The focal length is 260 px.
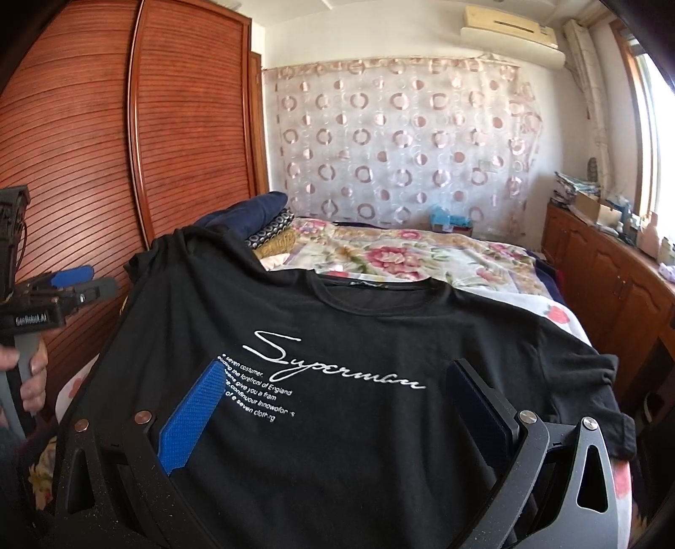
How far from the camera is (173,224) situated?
0.95m

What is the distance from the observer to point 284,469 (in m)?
0.19

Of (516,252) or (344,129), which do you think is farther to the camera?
(344,129)

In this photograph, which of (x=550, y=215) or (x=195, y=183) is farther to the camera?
(x=550, y=215)

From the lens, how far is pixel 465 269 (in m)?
1.02

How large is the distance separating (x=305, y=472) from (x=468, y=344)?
261 millimetres

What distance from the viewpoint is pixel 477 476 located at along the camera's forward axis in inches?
6.59

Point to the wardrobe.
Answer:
[127,148]

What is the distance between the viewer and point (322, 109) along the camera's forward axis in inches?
71.24

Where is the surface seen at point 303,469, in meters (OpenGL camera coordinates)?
(-0.030, -0.161, -0.194)

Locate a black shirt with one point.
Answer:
[338,380]

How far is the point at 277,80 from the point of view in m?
1.75

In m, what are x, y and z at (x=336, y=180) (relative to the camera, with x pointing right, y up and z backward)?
(-0.001, 0.924, -2.102)

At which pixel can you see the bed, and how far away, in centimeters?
[421, 253], 115.8 centimeters

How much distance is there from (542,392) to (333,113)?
7.306ft

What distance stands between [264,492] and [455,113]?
2169 millimetres

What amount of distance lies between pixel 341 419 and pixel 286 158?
235.7 cm

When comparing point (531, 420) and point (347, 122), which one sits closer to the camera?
point (531, 420)

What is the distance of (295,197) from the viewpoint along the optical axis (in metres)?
2.30

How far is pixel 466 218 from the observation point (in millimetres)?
1794
